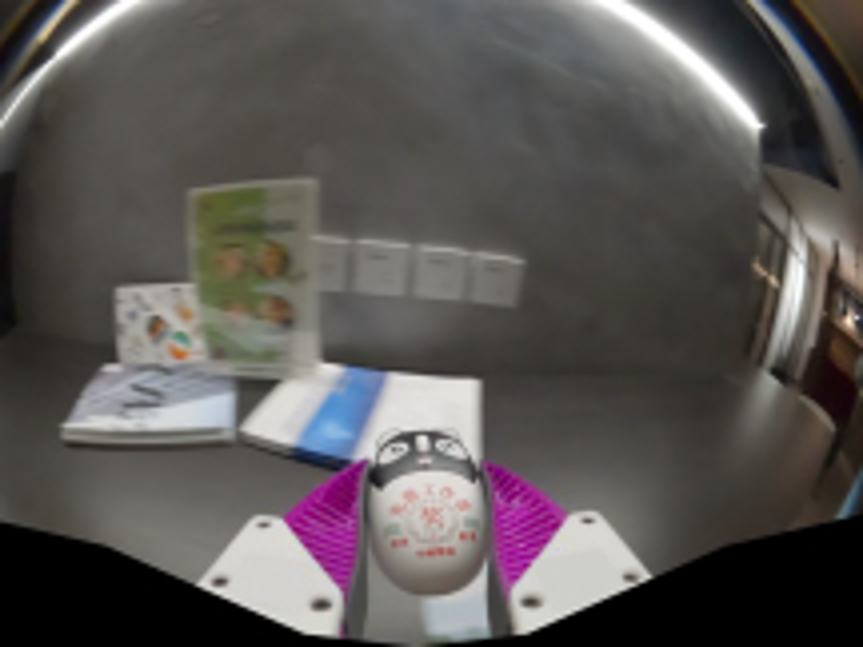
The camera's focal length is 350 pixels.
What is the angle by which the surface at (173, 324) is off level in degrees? 74
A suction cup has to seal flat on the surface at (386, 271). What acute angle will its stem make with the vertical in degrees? 89
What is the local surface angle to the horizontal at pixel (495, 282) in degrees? 89
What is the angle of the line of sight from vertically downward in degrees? 71
